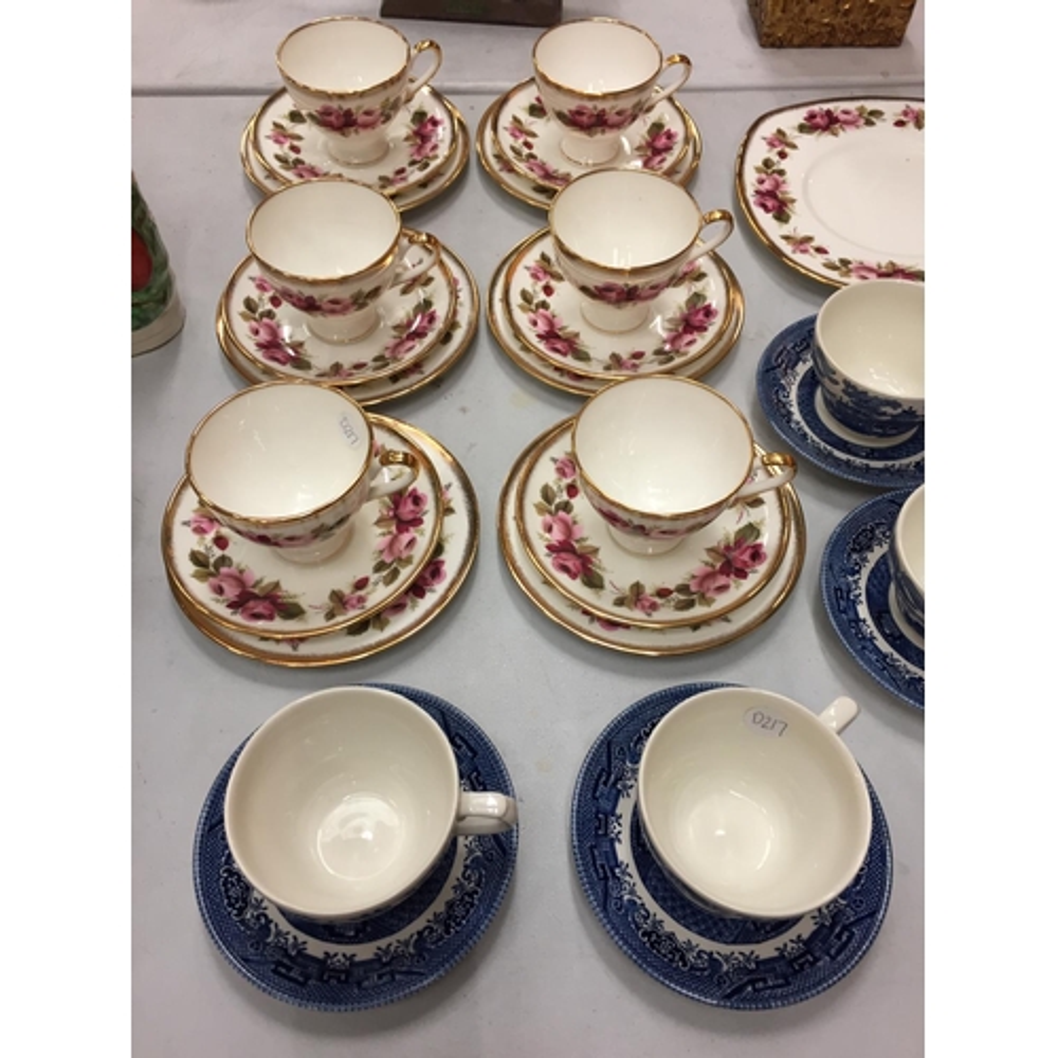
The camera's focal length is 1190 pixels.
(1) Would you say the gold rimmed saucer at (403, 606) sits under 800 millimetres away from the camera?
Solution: Yes
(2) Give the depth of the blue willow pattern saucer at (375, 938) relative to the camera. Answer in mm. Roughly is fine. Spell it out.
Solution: Four hundred eighty-nine millimetres
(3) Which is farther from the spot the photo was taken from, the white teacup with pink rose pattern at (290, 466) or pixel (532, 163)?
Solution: Pixel (532, 163)
